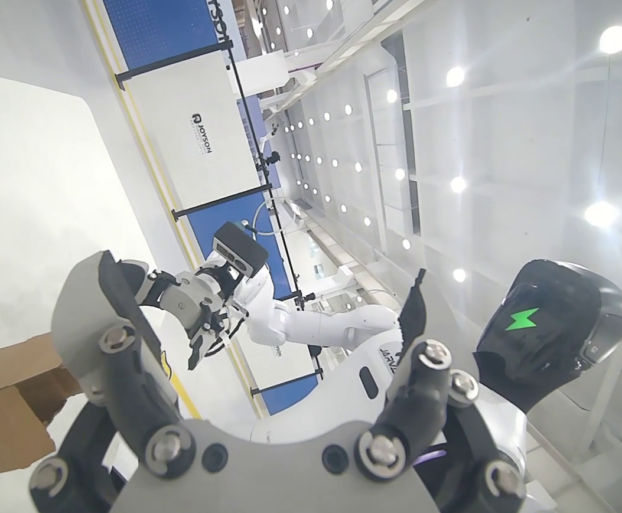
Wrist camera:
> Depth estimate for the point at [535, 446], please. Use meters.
Around 3.99 metres.
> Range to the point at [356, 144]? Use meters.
6.80 metres.
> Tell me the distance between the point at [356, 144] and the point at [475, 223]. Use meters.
That's roughly 3.27 metres.
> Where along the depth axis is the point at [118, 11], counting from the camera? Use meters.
It's about 2.29 metres away.
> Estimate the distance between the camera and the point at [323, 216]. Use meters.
7.92 metres or so.
